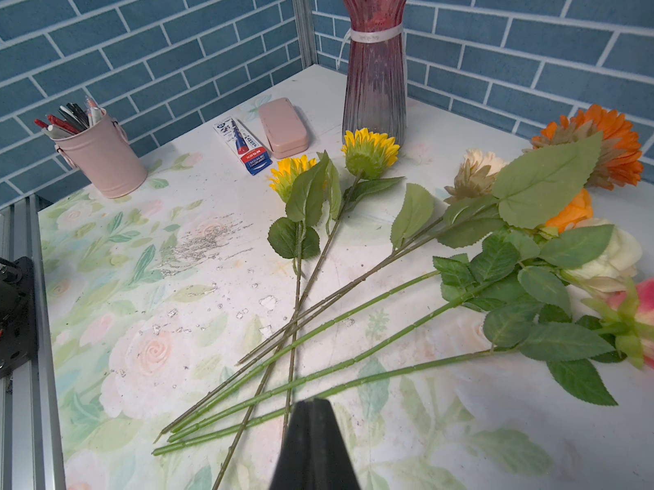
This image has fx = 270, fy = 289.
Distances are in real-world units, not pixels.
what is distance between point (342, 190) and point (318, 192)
Between point (342, 190) and point (318, 192), the distance is 3.3 inches.
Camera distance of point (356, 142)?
The estimated depth of point (356, 142) from the camera is 15.8 inches.
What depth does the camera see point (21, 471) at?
The image puts point (21, 471) at a depth of 9.7 inches.
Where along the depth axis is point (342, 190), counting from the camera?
In camera coordinates, point (342, 190) has a depth of 17.4 inches.
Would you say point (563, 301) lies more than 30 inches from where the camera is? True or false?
False
